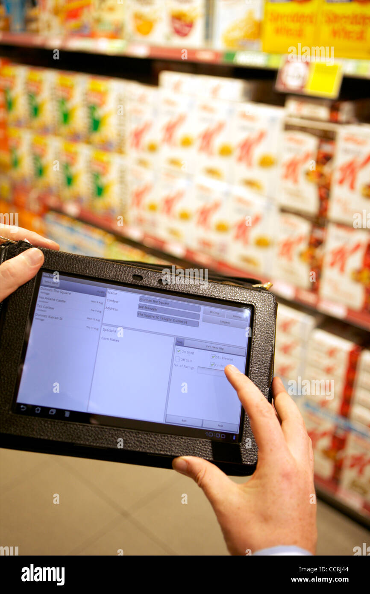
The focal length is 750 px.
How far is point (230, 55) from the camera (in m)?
2.438
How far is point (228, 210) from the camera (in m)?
2.650
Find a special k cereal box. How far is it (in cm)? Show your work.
Location: (306, 166)
Edge pixels: (304, 213), (309, 122)
Size in pixels = √((309 - 304)² + (213 - 122)²) = 91 px
Actual size ≈ 29.0 cm
Depth = focal length × actual size / size in pixels = 750 × 29.0 / 91 = 239.0 cm
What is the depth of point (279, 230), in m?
2.554
